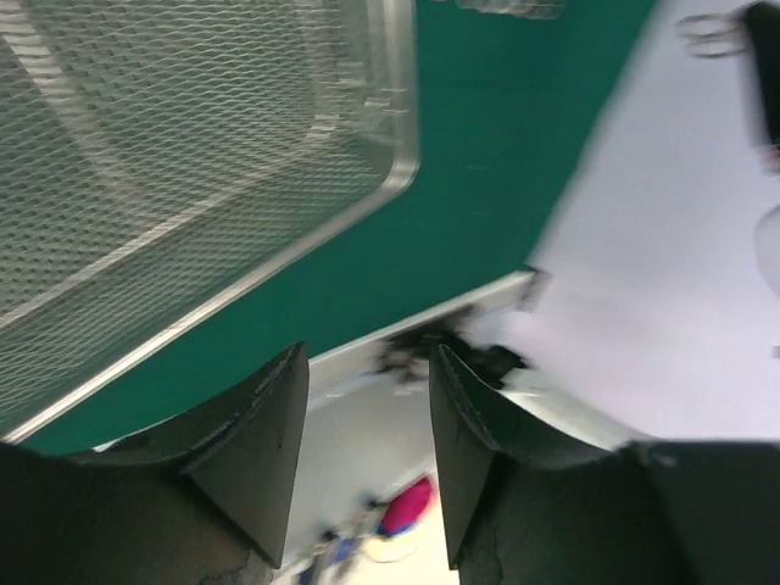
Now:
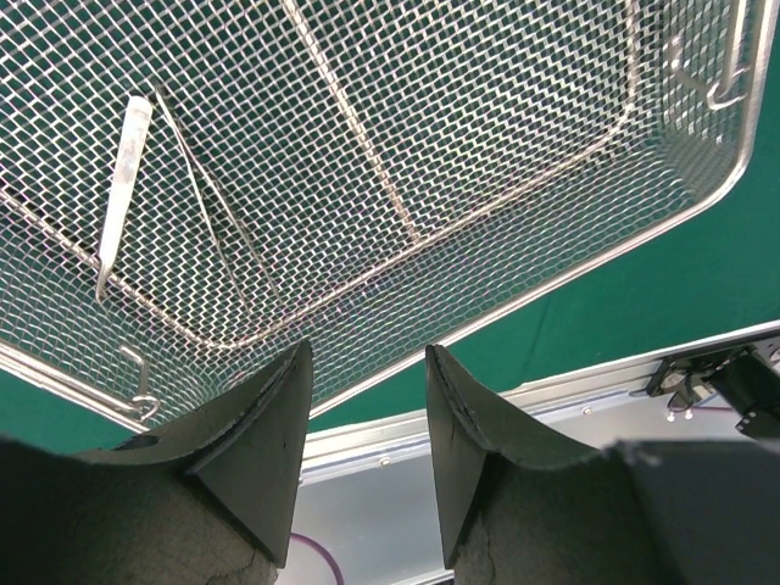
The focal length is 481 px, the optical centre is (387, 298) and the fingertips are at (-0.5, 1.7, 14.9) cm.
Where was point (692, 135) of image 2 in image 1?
[374, 136]
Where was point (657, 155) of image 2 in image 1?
[350, 153]
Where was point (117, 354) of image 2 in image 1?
out of view
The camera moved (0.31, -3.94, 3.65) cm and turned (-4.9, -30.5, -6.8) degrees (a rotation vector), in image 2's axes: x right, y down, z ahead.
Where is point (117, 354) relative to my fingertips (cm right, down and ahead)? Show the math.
Match in image 1: out of view, so can't triangulate
Depth by eye: about 25.8 cm
Right of the camera = (x - centre x) * depth / focal length = (117 - 387) * 25.8 / 481 = -14.5 cm
Down from the camera = (y - centre y) * depth / focal length = (354 - 298) * 25.8 / 481 = 3.0 cm
From the fingertips = (right, down, depth) - fingertips = (-14.5, 3.0, 25.8) - (-0.5, 1.7, 14.9) = (-14.0, 1.3, 10.9) cm
Is that point where the fingertips would close? no
